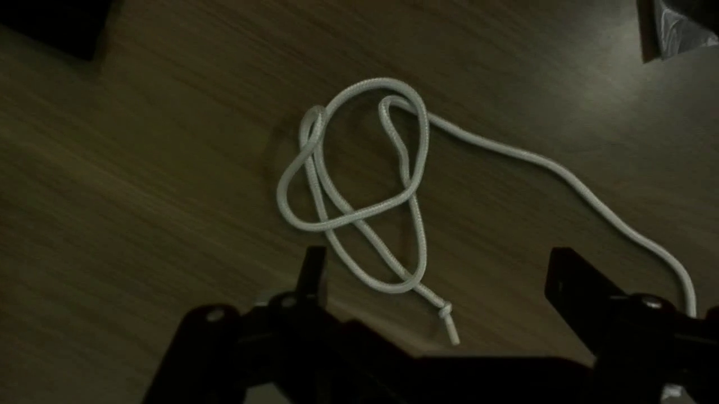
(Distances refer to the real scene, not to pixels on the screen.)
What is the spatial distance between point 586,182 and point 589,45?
93 millimetres

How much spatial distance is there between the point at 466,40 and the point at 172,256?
0.245 meters

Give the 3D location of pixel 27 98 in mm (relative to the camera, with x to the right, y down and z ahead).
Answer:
(-207, -66, 256)

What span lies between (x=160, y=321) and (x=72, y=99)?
0.159 m

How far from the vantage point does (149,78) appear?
0.849ft

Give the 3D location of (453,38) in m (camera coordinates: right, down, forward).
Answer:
(0.059, -0.107, 0.266)

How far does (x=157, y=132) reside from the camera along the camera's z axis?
0.266 meters

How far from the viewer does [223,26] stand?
0.255 m

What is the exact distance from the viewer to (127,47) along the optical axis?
0.833ft

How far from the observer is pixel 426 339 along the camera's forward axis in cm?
31.4

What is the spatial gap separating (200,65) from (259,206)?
0.097 metres

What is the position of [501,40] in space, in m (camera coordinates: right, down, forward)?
(0.091, -0.107, 0.268)

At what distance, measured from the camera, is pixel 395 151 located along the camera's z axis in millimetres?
278

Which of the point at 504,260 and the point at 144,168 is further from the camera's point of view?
the point at 504,260

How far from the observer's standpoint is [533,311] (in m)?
0.315

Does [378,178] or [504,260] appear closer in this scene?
[378,178]

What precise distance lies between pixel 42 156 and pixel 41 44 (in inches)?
2.72

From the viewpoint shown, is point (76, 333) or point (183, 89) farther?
point (76, 333)

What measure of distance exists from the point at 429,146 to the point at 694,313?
0.812 feet

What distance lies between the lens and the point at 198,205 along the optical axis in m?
0.278

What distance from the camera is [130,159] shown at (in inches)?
10.58
